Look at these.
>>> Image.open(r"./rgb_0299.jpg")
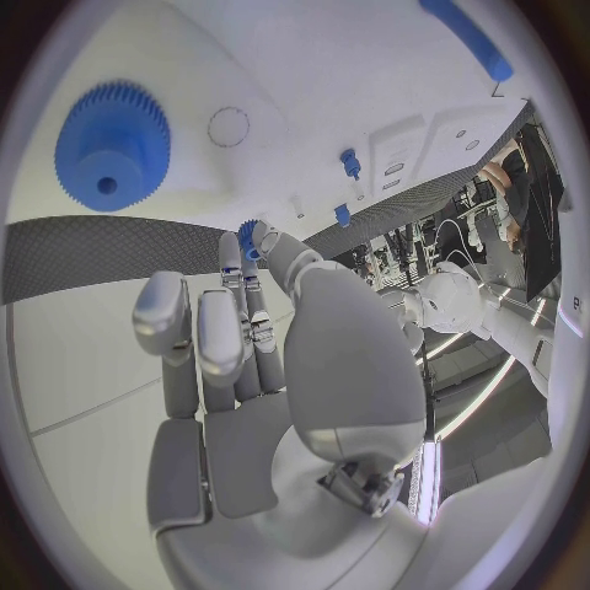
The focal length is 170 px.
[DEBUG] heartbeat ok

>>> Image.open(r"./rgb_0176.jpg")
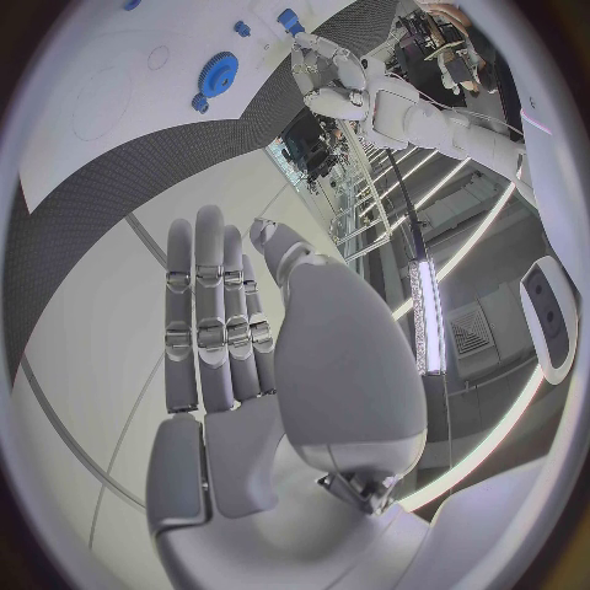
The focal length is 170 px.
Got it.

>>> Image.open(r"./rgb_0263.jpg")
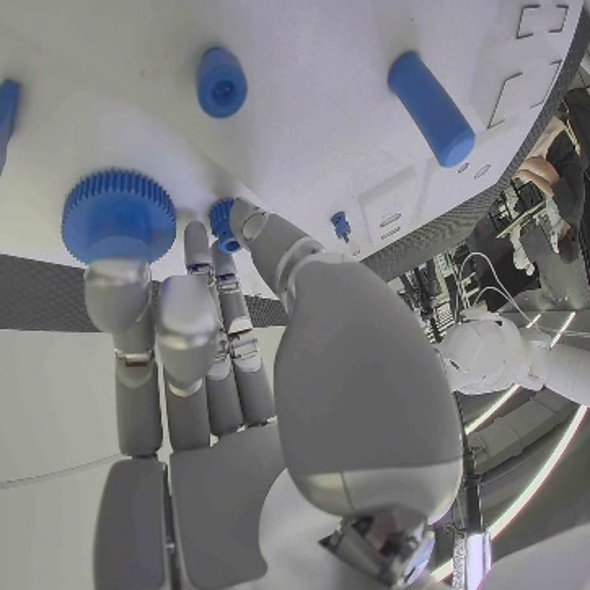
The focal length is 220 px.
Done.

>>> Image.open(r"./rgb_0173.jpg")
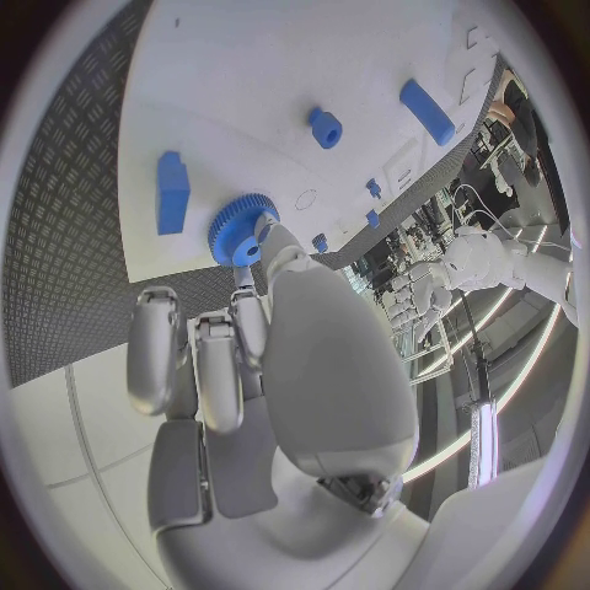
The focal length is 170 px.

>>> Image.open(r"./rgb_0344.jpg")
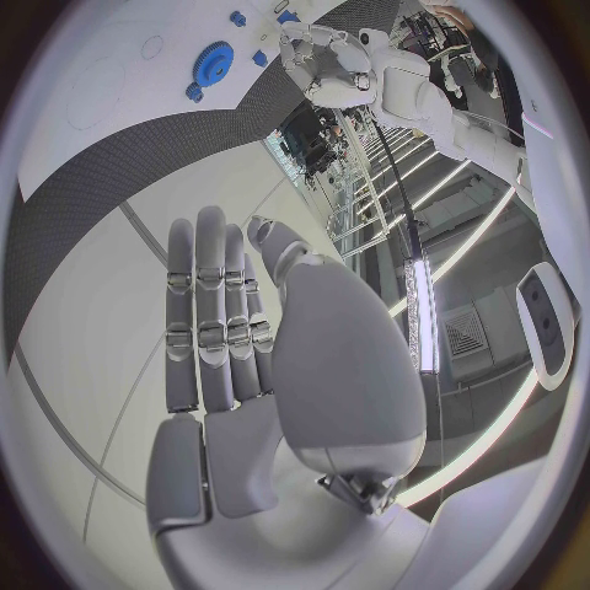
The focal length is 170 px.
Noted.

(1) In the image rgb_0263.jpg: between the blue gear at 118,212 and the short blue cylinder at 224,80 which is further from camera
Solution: The blue gear.
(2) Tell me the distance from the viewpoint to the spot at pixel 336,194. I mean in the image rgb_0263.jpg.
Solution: Roughly 15.8 cm.
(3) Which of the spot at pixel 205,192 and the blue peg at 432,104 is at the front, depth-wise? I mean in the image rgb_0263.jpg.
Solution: The closer one is the blue peg at 432,104.
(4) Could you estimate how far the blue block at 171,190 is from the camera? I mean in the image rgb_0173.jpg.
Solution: Approximately 4.7 cm.
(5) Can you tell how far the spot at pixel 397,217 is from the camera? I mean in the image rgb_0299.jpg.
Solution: Roughly 38.5 cm.
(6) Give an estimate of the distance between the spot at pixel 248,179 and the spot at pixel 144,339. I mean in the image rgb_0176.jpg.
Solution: The distance is about 118.8 cm.
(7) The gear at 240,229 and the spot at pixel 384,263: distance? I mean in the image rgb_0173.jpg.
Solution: They're about 200.0 cm apart.
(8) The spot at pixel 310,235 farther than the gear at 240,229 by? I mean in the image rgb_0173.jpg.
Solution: Roughly 11.4 cm farther from the camera.
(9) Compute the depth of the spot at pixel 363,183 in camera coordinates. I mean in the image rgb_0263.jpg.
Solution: That's 15.6 cm.
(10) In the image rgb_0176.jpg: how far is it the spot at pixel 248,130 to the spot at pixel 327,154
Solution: About 170.0 cm, straight-line.
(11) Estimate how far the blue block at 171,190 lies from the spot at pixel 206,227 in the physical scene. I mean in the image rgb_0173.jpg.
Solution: About 6.4 cm, straight-line.
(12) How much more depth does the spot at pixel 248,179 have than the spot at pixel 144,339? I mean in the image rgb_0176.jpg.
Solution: The spot at pixel 248,179 is farther by 38.7 cm.
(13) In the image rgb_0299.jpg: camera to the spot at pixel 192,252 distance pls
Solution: I'd say 20.1 cm.
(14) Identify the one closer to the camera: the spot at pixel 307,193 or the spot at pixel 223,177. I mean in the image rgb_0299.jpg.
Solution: The spot at pixel 223,177 is the nearer one.
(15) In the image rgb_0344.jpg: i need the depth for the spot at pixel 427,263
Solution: 52.3 cm.
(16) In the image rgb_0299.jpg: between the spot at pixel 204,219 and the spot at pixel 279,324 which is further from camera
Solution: My answer is the spot at pixel 279,324.
